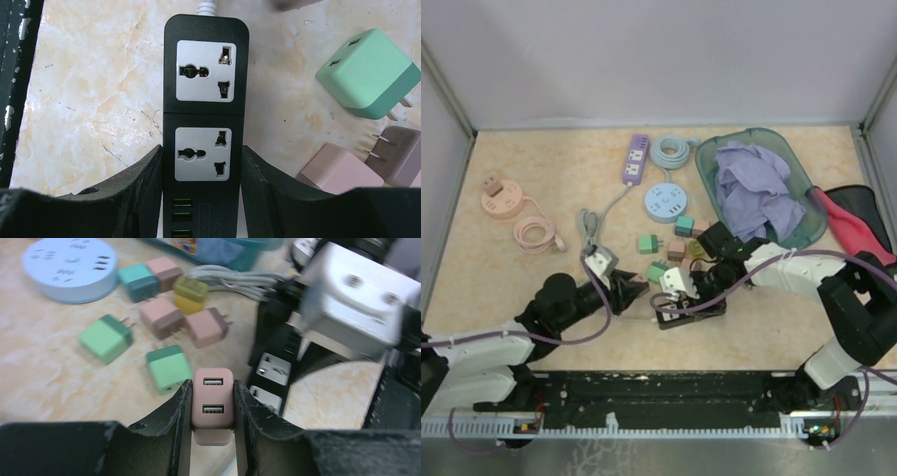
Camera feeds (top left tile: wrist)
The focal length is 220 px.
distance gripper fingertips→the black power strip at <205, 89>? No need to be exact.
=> 5 centimeters
